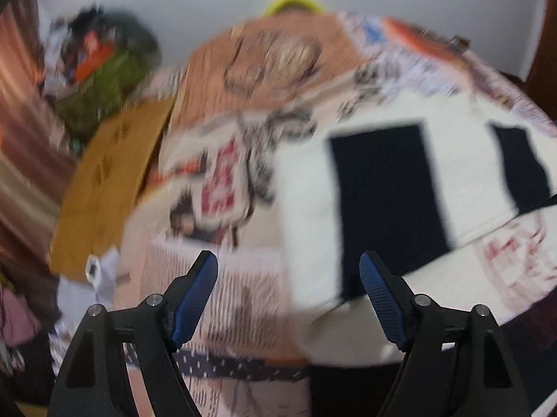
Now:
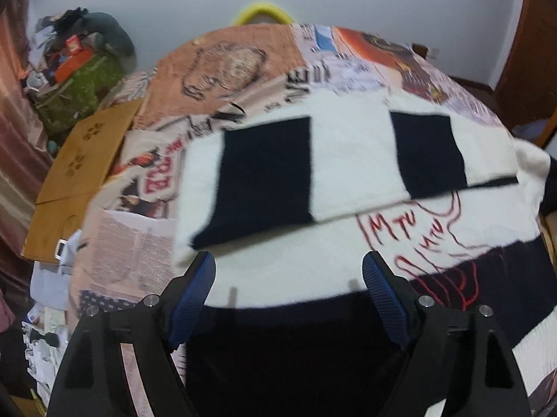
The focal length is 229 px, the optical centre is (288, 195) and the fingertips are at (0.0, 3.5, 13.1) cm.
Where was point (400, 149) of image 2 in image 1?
[506, 164]
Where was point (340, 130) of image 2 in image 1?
[449, 140]
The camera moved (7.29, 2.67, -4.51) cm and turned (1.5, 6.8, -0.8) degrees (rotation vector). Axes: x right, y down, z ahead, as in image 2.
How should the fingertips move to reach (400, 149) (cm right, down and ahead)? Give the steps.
Same point in image 1: (506, 164)
Lens distortion: too large to triangulate
Depth by eye ≈ 22.9 cm
Right of the camera ≈ 12.4 cm
Down from the camera ≈ -5.1 cm
Offset = (right, down, depth) - fingertips = (12.4, -5.1, 22.9) - (0.0, 3.5, 13.1) = (12.4, -8.6, 9.8) cm
Between the fingers? no
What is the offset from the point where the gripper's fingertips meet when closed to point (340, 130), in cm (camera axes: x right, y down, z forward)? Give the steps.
Same point in image 1: (449, 140)
Lens distortion: too large to triangulate
Depth by eye ≈ 24.2 cm
Right of the camera ≈ 5.7 cm
Down from the camera ≈ -7.2 cm
Offset = (right, down, depth) - fingertips = (5.7, -7.2, 24.2) - (0.0, 3.5, 13.1) = (5.7, -10.7, 11.1) cm
Between the fingers? no
